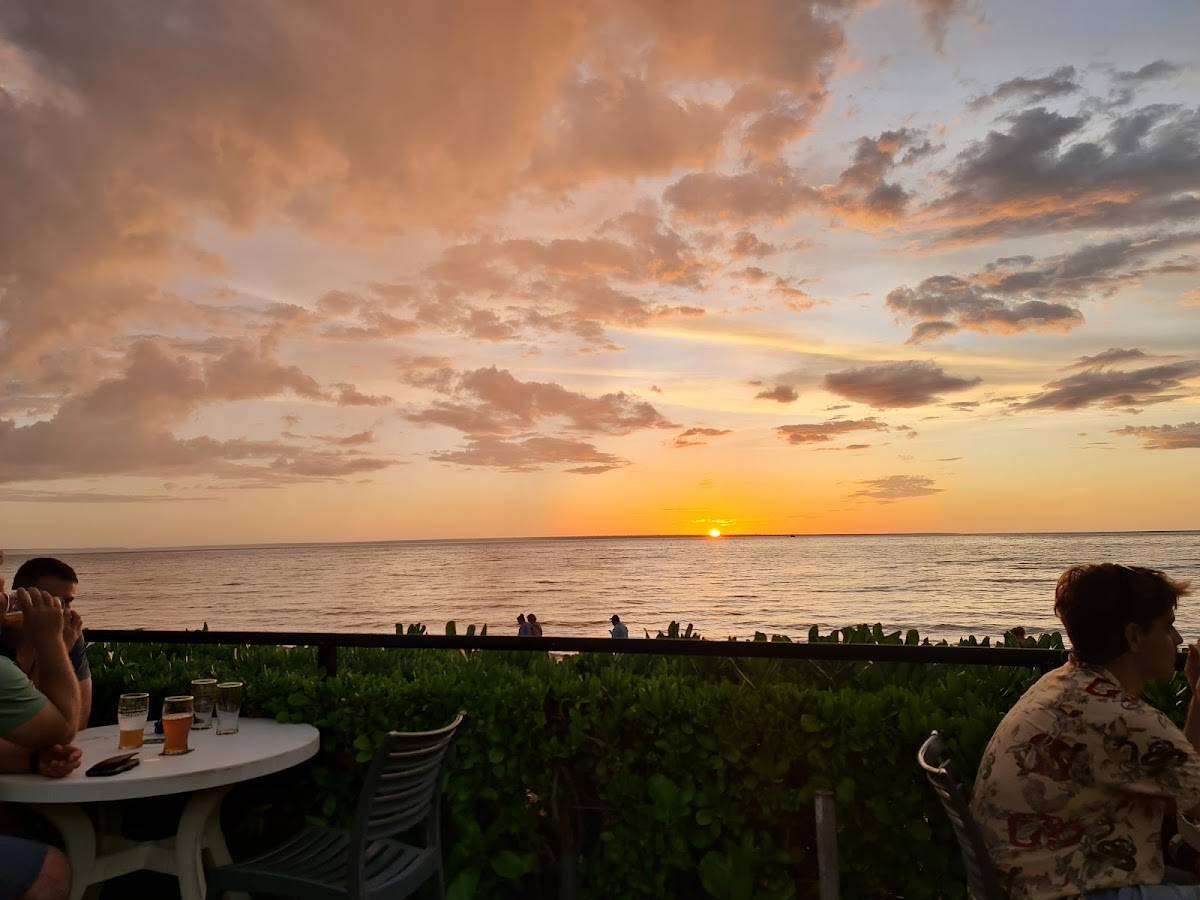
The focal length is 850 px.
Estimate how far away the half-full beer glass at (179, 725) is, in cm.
337.5
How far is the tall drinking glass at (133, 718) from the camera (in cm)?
347.1
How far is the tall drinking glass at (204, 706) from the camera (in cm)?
387.9
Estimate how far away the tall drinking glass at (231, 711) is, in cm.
373.0
